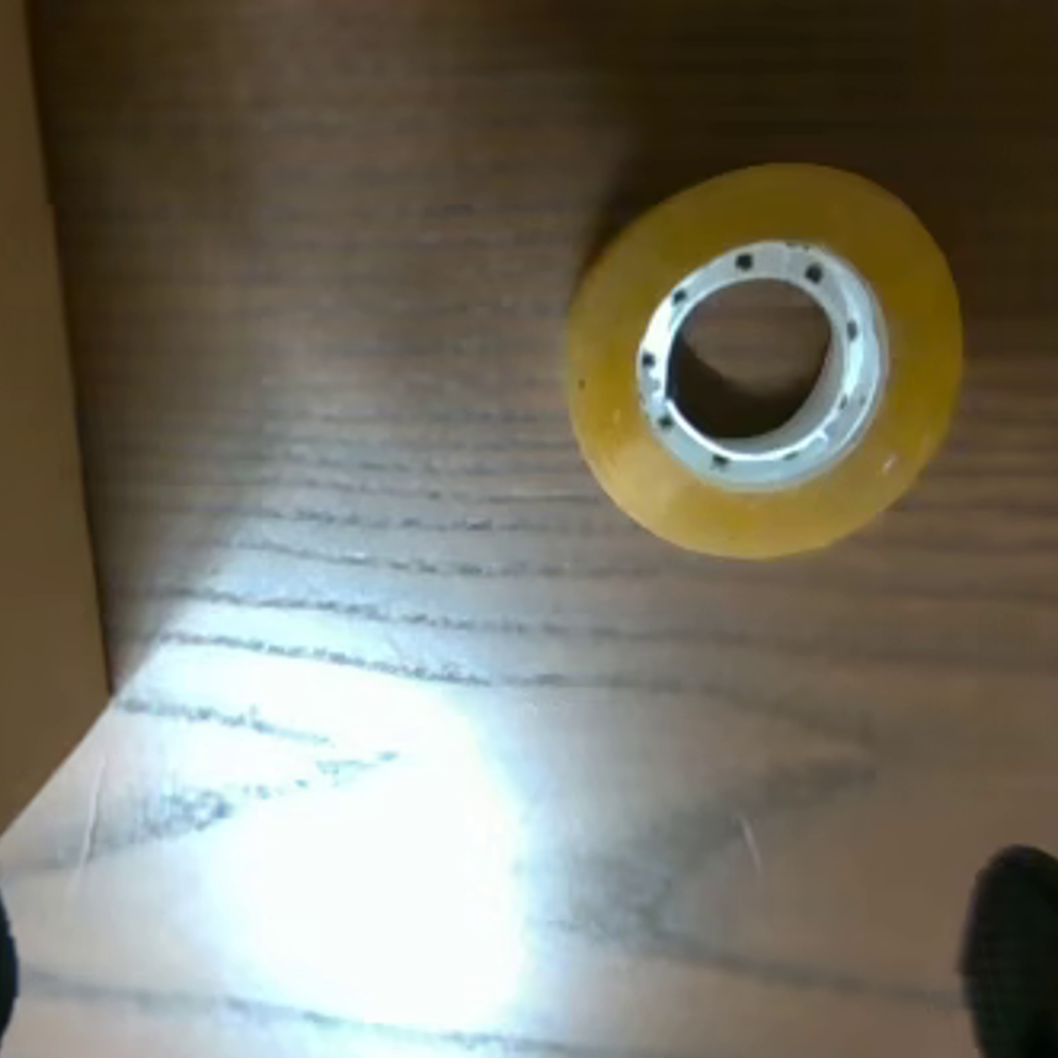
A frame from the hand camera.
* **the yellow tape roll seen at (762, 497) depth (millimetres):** 151
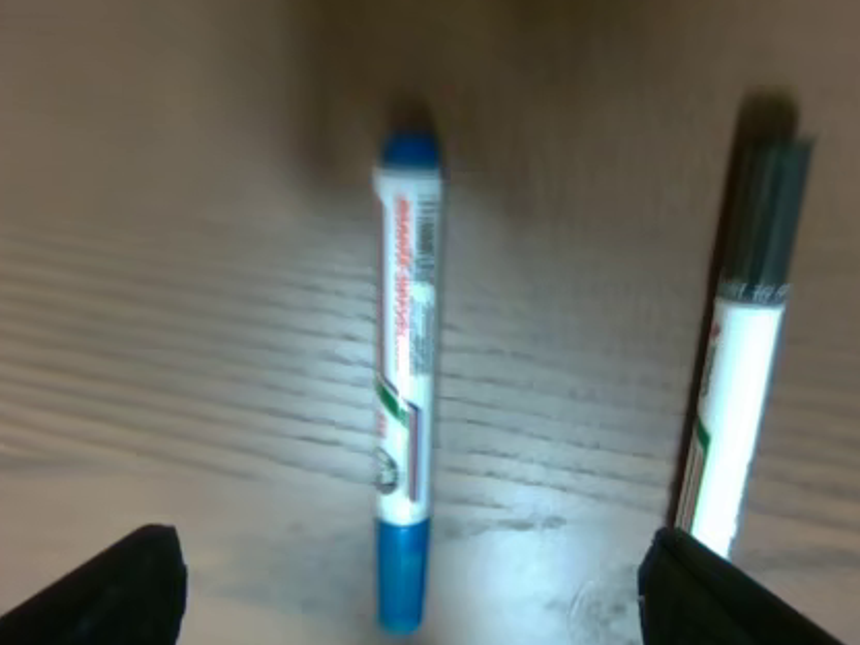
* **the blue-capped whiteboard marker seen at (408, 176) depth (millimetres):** 149
